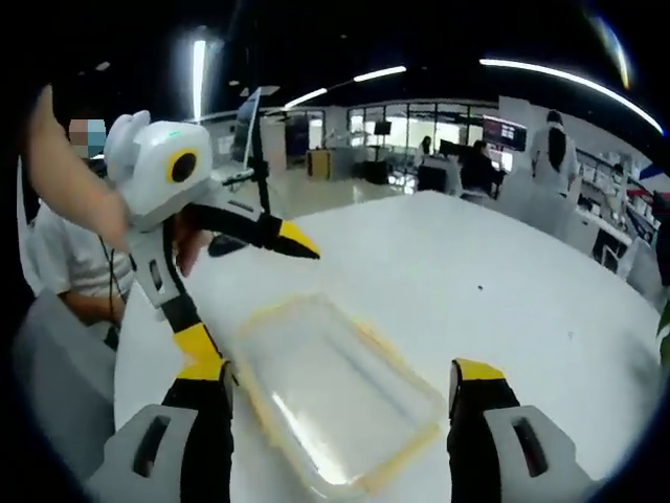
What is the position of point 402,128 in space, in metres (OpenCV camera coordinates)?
(1.523, -3.116, 4.485)

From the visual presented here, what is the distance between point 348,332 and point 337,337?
0.02m

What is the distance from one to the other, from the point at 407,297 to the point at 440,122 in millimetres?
5336

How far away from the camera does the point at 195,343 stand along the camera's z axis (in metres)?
0.11

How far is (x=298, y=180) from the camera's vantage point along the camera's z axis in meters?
4.70

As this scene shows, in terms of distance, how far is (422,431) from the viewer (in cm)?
15.2

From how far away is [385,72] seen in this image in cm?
326.9

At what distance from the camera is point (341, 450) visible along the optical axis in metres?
0.14

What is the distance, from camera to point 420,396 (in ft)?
0.61

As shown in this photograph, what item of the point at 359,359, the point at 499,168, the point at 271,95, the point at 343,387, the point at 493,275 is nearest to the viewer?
the point at 343,387

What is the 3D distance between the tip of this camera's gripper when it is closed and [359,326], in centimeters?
15.8

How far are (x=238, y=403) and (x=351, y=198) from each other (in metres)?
3.56

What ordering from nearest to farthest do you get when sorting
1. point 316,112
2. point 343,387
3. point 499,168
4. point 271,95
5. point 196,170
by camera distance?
point 196,170 → point 343,387 → point 499,168 → point 271,95 → point 316,112

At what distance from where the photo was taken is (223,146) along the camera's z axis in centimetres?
420.8

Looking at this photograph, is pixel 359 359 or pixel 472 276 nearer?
pixel 359 359

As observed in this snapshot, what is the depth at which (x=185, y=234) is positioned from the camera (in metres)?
0.17

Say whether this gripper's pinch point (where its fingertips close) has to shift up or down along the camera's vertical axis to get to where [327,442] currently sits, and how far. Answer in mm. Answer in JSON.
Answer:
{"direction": "down", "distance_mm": 110}

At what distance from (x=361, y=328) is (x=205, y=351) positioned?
205 mm

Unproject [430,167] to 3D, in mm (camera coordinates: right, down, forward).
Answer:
(1587, -1585, 3365)

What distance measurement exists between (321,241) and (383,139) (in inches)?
195.78

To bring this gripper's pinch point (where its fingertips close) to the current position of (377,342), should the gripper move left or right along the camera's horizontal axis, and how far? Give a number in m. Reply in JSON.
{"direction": "right", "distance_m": 0.036}

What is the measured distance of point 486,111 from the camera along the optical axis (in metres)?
3.28

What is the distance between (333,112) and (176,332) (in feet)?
19.48

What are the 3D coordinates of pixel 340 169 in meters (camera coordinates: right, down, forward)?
(0.048, -1.970, 4.598)

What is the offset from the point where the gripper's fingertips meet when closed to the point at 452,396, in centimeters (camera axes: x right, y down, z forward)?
(4.3, 1.0, -4.7)

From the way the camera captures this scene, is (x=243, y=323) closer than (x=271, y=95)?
Yes

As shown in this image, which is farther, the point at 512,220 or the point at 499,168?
the point at 499,168
